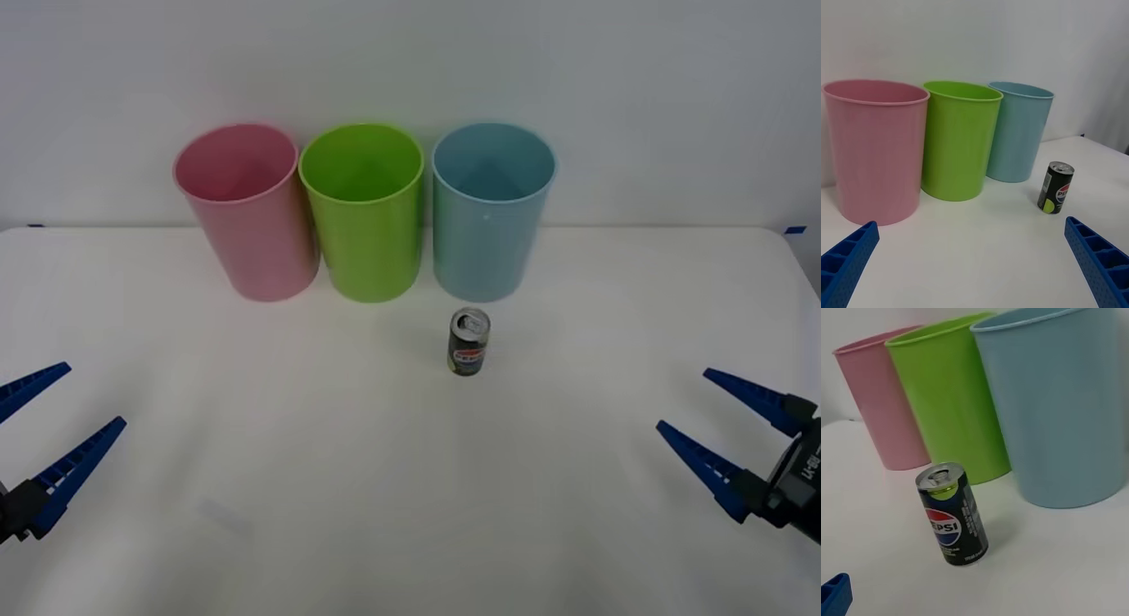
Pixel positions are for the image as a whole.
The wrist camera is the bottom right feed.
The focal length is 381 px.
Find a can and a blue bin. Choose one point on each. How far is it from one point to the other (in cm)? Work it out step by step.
Can: pixel (952, 513), depth ~ 38.1 cm
Blue bin: pixel (1057, 402), depth ~ 40.3 cm
Gap across the image ~ 15.9 cm
Depth gap = 40.3 - 38.1 = 2.2 cm
Straight-line distance = sqrt(gap across the image**2 + depth gap**2) = sqrt(15.9**2 + 2.2**2) = 16.1 cm
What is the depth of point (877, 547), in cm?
49.1
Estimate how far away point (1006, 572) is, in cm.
39.1
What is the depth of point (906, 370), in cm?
51.2
